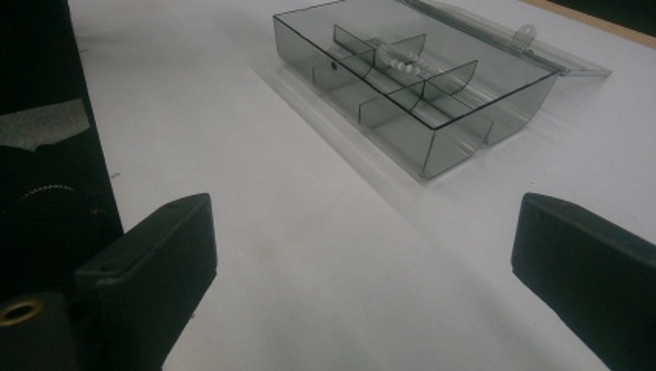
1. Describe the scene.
A clear, open container with dividers sits on a white surface, with some small white bead-like items inside. Two dark gripper fingers reach in from the left and right sides. A dark object stands along the left edge.
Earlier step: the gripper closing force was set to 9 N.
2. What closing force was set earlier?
9 N
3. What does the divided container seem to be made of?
It seems to be made of clear plastic.
4. How far into the scene is pixel (152, 178), counting from the camera?
20.8 cm, roughly.
5. How far is pixel (344, 47) from where the picture was taken?
Roughly 31.9 cm from the viewpoint.
6. What's the spatial distance between the box @ (455, 130) and pixel (36, 184)?
Best guess: 25.4 cm.
7. Find the depth of the box @ (455, 130).
Roughly 18.8 cm from the viewpoint.
